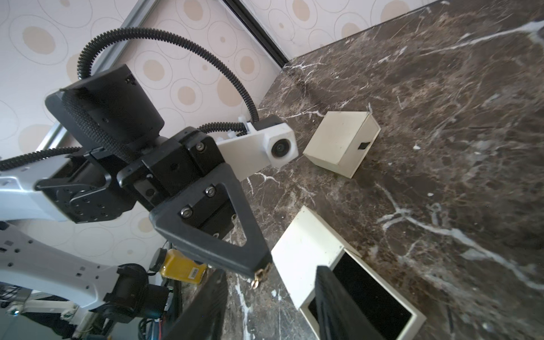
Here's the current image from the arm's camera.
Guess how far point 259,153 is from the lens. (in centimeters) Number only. 19.0
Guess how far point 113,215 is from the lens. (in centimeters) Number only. 20.8
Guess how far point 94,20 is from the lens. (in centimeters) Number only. 51.9
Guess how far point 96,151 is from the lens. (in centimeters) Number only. 17.3
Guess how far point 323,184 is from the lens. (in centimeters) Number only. 29.8
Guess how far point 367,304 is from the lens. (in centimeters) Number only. 16.8
